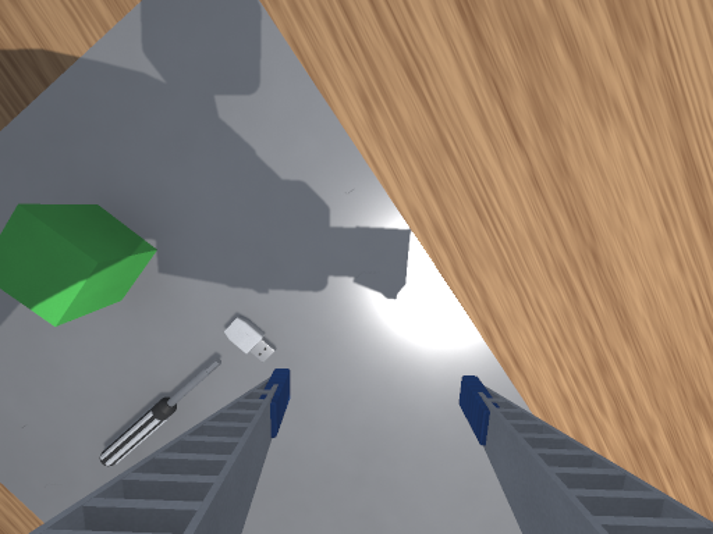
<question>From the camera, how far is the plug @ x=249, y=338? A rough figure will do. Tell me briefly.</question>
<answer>195mm, roughly.</answer>
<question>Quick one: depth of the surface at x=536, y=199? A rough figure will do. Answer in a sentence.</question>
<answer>The surface at x=536, y=199 sits about 183mm away.</answer>
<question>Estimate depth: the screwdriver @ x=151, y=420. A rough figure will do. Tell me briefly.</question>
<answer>202mm or so.</answer>
